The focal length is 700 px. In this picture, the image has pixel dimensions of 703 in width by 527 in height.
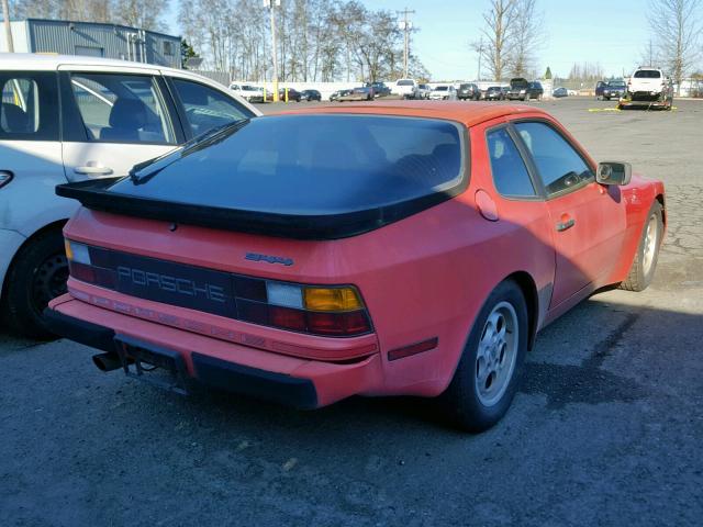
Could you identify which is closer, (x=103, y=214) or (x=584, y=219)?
(x=103, y=214)

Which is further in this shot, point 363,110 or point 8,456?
point 363,110

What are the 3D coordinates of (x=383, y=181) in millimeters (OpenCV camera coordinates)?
(137, -345, 2941)

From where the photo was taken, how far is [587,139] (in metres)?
19.3

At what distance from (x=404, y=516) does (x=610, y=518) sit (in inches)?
29.5

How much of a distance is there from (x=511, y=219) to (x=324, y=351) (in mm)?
1228

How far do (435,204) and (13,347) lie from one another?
299 centimetres

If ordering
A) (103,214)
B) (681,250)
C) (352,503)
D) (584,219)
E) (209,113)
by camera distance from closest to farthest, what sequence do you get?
(352,503), (103,214), (584,219), (209,113), (681,250)

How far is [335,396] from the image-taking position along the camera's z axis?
99.4 inches

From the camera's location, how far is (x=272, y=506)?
8.70 ft

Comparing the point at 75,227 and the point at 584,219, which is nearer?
the point at 75,227

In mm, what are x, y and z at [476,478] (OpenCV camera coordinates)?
(504, 868, 2820)

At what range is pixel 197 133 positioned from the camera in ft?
17.5

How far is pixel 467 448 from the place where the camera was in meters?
3.05

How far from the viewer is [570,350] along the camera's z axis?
13.7 feet

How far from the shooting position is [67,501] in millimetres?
2715

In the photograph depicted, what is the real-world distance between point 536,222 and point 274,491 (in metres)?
1.77

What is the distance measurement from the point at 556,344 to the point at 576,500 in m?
1.72

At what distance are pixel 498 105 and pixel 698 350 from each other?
1.90m

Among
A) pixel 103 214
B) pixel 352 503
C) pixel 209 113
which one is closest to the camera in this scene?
pixel 352 503

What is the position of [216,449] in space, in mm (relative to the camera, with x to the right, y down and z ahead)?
(-594, 821, 3078)

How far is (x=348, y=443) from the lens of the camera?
313 centimetres

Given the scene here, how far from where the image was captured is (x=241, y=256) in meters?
2.61
